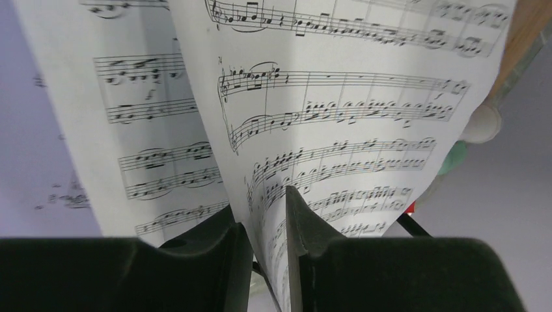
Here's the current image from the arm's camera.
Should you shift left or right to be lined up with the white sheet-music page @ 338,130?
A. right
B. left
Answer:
A
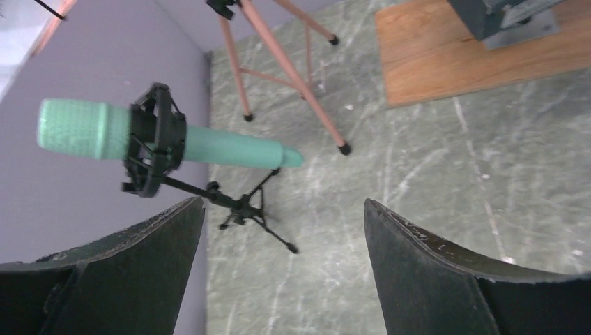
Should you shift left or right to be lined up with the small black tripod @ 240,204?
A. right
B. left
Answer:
B
